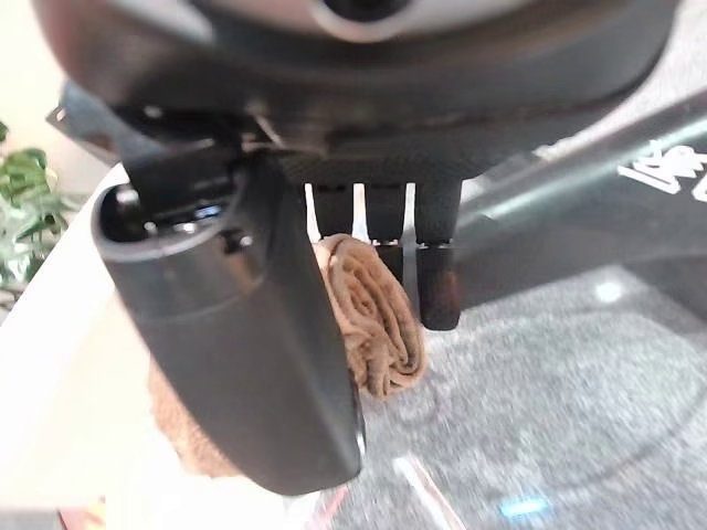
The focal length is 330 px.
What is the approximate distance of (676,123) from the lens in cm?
16.0

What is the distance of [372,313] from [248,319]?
0.064 m

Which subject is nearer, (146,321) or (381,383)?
(146,321)

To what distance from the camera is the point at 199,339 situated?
6.4 cm

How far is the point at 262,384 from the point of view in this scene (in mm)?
75

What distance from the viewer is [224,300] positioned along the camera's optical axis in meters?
0.062

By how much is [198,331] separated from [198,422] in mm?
26

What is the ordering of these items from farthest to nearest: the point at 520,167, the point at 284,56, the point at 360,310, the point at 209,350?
the point at 520,167 → the point at 360,310 → the point at 209,350 → the point at 284,56

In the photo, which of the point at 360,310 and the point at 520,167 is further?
the point at 520,167

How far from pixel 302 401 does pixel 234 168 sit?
0.178ft

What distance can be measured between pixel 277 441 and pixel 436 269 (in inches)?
3.27

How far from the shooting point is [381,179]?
83 millimetres

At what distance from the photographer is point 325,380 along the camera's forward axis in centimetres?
8.2

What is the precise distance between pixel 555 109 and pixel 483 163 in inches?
0.98

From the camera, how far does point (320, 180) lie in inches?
3.28

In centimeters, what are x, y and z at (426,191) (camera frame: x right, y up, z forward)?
(2.6, 3.0, 11.9)

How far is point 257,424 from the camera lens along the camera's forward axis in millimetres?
80

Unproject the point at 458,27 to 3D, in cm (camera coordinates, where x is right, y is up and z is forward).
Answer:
(1.4, 3.2, 4.3)

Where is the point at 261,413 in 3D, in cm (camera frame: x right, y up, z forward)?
(-2.2, -3.3, 7.9)

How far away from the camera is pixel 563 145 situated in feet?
0.679

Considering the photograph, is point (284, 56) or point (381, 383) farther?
point (381, 383)

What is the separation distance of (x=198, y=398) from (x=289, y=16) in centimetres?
7.1

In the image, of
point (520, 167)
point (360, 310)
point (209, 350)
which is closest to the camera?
point (209, 350)
